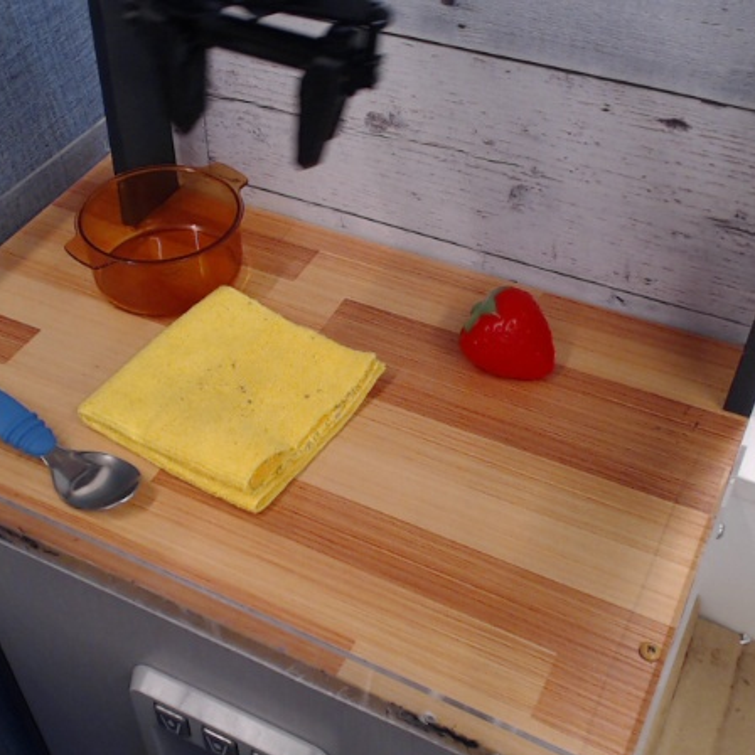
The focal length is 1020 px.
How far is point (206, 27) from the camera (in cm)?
38.9
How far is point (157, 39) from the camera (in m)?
0.389
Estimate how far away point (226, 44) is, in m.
0.391
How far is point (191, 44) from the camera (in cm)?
39.8
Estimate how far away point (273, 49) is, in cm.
38.5
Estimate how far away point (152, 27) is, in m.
0.386
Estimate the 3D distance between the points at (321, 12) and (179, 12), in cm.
6.0
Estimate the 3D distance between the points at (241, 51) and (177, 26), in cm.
2.6
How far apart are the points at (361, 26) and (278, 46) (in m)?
0.036
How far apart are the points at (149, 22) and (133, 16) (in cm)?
1.6
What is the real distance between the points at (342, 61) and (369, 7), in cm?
2.1
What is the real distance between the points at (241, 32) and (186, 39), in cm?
2.2
